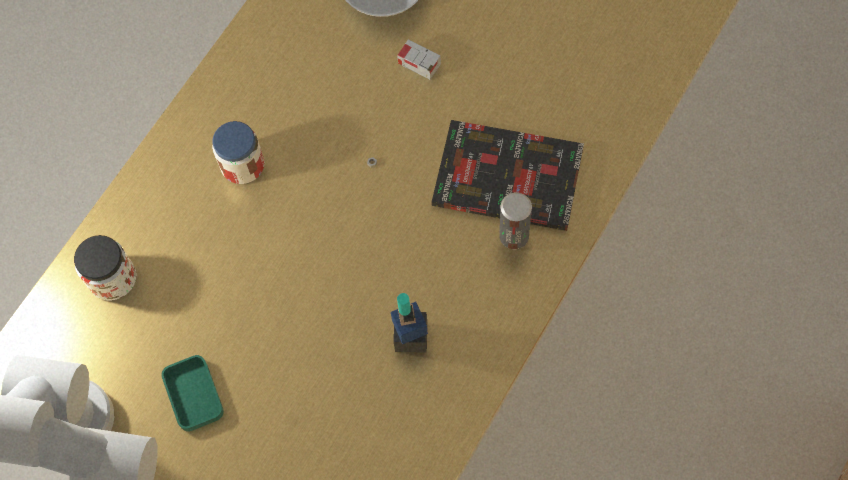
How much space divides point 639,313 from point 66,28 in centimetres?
169.4

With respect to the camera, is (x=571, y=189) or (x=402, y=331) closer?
(x=402, y=331)

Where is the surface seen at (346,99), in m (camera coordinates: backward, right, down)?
(-2.483, -0.145, -0.264)

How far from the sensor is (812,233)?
324.3 cm

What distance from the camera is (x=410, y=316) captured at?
216.4cm

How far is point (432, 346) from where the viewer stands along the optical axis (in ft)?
7.511

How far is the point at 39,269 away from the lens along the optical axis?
10.760 ft

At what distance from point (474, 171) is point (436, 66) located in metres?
0.231

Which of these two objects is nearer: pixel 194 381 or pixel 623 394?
pixel 194 381

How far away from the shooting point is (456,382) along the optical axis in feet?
7.424

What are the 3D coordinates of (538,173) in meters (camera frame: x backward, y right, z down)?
(-2.391, 0.207, -0.120)

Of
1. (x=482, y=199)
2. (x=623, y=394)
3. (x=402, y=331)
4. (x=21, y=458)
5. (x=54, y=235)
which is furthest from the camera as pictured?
(x=54, y=235)

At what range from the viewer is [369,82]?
2.495 m

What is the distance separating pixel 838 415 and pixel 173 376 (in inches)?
63.31

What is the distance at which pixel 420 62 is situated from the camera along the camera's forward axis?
2.470 m

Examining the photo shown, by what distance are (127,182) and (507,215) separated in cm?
71.7

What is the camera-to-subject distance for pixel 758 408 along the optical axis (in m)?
3.079

